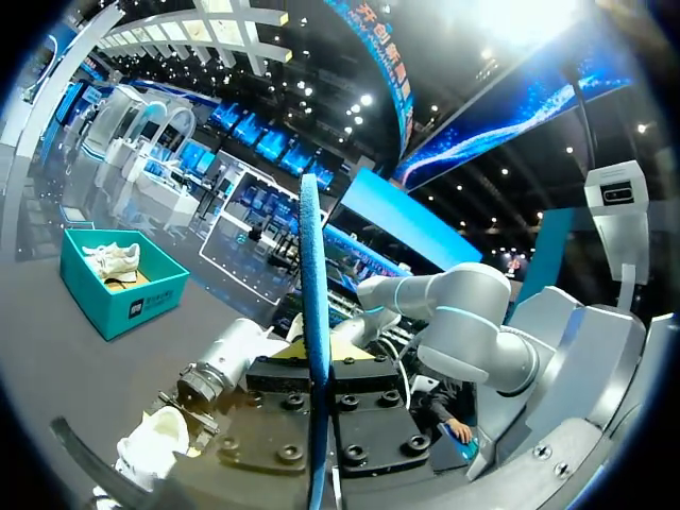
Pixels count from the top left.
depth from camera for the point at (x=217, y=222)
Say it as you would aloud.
five hundred twenty-eight centimetres
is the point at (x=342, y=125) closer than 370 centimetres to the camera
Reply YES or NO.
NO
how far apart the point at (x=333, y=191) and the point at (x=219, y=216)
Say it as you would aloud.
three hundred twenty-six centimetres
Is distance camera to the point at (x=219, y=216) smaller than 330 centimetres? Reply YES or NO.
NO
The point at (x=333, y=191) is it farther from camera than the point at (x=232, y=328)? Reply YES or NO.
YES
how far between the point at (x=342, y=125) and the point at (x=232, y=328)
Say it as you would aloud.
six hundred twenty-three centimetres
